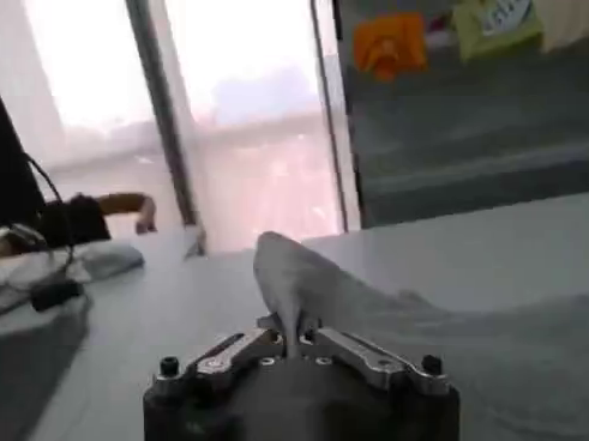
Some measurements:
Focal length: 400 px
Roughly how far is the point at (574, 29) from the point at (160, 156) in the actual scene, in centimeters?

Somewhere around 150.6 centimeters.

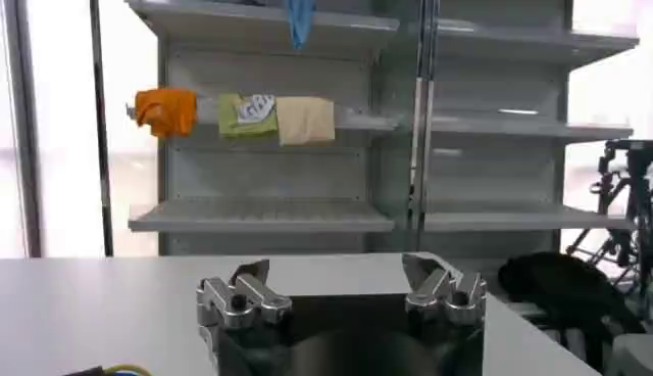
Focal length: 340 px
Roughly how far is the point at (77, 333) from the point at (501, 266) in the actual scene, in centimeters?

Somewhere around 175.1 centimeters.

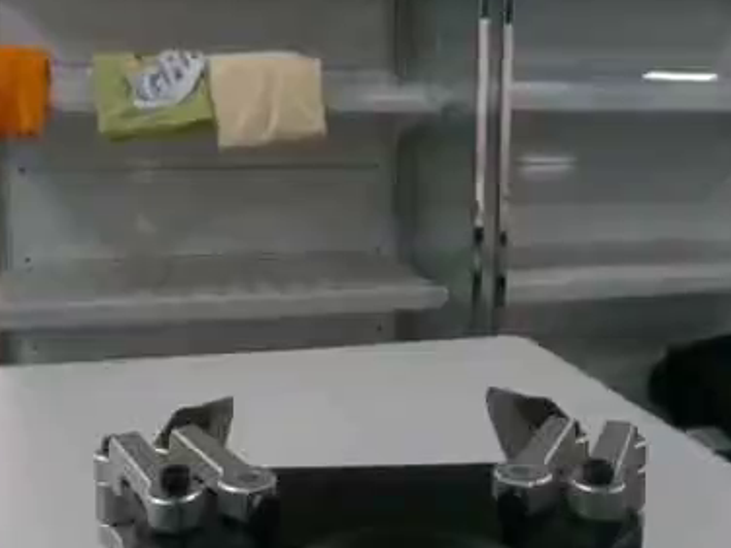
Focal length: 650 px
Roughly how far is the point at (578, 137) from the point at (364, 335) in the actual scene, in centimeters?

Somewhere around 72.6 centimeters.

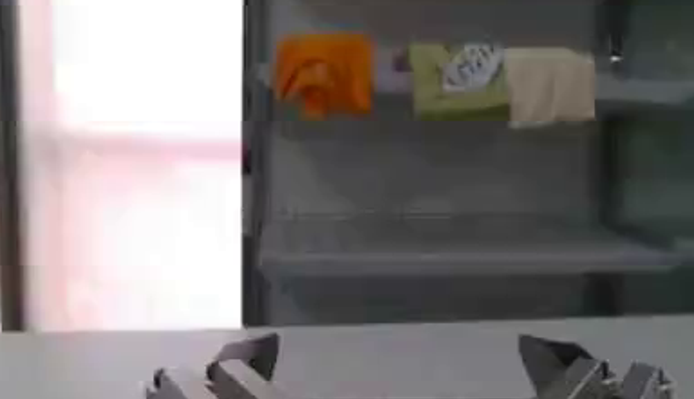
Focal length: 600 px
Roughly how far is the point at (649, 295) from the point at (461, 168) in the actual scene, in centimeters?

Somewhere around 55.0 centimeters.

